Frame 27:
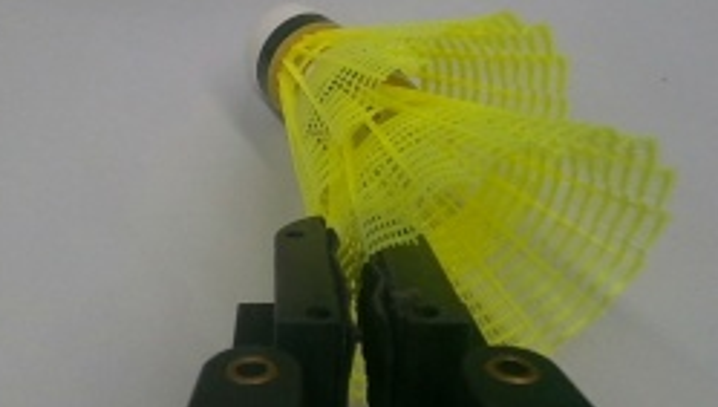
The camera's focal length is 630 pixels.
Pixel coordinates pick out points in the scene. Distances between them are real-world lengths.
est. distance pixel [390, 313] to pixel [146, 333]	7.4 centimetres
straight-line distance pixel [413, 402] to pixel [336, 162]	5.5 centimetres
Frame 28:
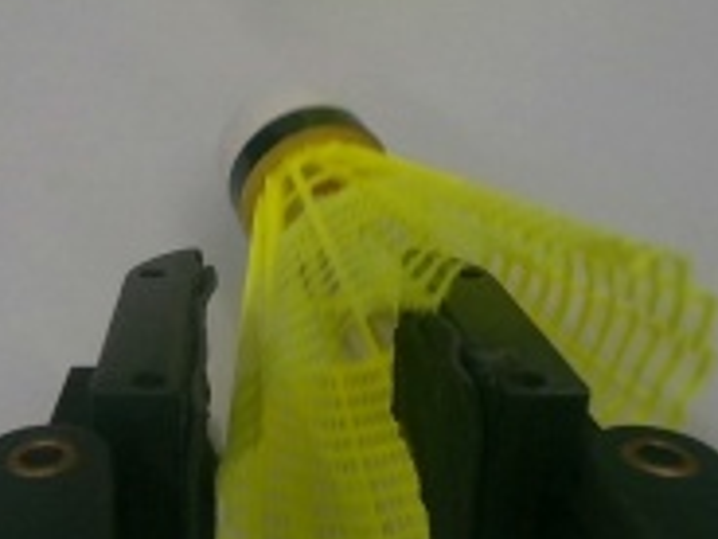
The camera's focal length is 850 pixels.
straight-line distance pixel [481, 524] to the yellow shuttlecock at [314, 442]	3.4 centimetres
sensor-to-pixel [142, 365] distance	7.7 centimetres
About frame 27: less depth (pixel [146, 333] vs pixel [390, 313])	pixel [390, 313]
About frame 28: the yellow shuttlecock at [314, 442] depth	10.7 centimetres
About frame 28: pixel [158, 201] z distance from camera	16.0 centimetres
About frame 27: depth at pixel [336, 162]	12.1 centimetres
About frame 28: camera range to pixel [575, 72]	18.2 centimetres
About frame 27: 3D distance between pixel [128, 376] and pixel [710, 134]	17.6 centimetres
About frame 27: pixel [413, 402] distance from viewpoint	7.8 centimetres
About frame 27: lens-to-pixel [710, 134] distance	19.7 centimetres
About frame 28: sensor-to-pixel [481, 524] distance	7.6 centimetres
